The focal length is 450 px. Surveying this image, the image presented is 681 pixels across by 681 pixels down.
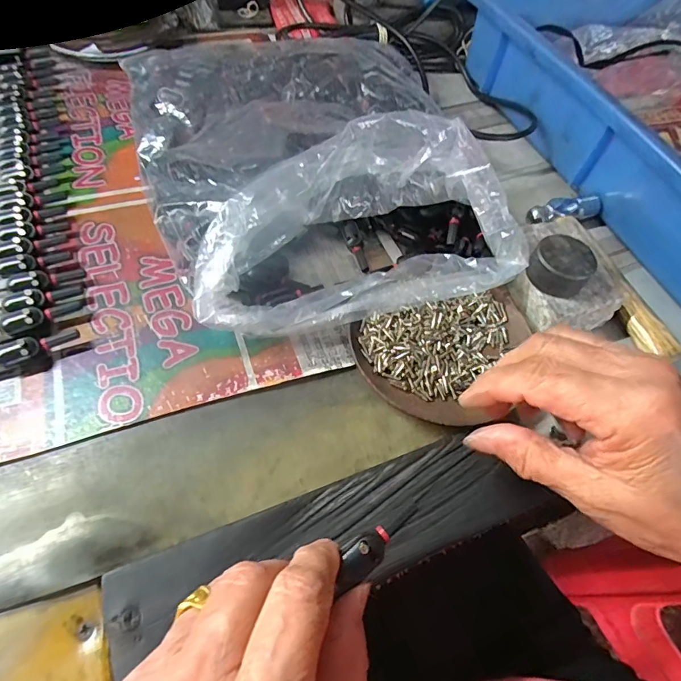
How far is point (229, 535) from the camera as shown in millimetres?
213

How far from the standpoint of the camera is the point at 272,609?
0.139 meters

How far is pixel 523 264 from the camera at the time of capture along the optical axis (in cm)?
29.8

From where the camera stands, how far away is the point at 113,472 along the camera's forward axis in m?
0.233

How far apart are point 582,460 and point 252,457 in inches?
6.35

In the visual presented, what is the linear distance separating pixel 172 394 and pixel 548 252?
0.245 m

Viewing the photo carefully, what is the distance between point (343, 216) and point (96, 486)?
22.5 cm

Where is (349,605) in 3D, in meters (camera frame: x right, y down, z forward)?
(0.003, 0.099, 0.169)

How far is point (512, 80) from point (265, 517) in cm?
43.5

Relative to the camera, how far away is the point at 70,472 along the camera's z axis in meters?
0.231

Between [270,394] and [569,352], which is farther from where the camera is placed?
[270,394]

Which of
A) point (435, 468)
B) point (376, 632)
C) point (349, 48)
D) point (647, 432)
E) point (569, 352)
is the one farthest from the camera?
point (376, 632)

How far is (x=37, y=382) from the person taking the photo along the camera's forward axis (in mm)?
256

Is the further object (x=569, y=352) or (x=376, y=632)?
(x=376, y=632)

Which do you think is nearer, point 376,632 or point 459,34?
point 376,632

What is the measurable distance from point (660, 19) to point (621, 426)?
0.585 meters

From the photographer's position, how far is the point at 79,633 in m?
0.195

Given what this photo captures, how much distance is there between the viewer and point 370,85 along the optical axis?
1.233 feet

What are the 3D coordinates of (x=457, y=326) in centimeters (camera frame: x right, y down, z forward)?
(7.5, -0.9, 28.7)

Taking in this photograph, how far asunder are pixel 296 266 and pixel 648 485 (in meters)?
0.236

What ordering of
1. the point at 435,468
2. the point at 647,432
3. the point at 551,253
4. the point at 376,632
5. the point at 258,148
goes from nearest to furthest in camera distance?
1. the point at 647,432
2. the point at 435,468
3. the point at 551,253
4. the point at 258,148
5. the point at 376,632

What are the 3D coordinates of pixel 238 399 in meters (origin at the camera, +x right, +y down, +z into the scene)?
(-0.059, 0.034, 0.260)

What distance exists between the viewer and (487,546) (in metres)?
0.403
